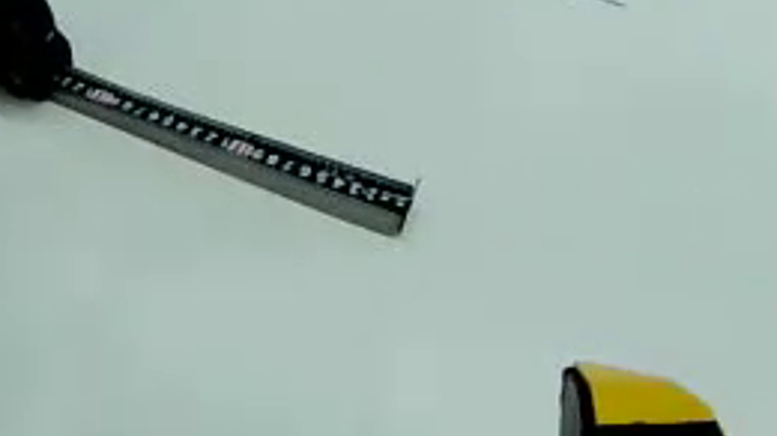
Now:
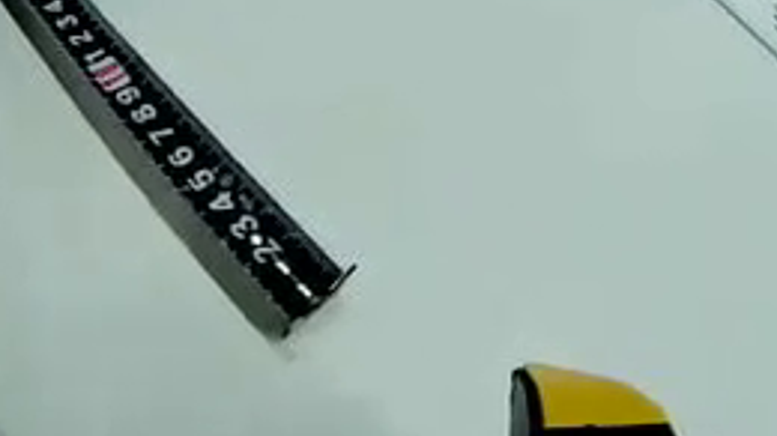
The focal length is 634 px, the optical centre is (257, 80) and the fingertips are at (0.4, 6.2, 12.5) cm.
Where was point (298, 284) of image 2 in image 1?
[398, 200]
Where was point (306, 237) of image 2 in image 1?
[389, 179]
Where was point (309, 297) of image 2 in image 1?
[404, 206]
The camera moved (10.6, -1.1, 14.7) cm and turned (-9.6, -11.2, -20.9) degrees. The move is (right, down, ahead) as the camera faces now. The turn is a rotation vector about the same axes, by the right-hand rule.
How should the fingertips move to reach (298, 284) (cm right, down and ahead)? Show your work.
Same point in image 1: (398, 200)
Lens distortion: small
Corrected for the turn = (398, 200) rotated by (9.6, 11.2, 20.9) degrees = (492, 165)
Disparity in x = 492 − 298 = 194 px
Pixels from centre = 492 − 257 = 235 px
Depth = (focal length × move right − pixels from centre × move ahead) ÷ disparity = (634 × 10.6 − 235 × 14.7) ÷ 194 = (6720.4 − 3454.5) ÷ 194 = 3265.9 ÷ 194 = 16.8 cm
Right of the camera ≈ 1.1 cm
Down from the camera ≈ 5.6 cm
From the fingertips = (right, down, depth) − fingertips = (1.1, 5.6, 16.8) − (0.4, 6.2, 12.5) = (0.7, -0.6, 4.3) cm
Between the fingers? no
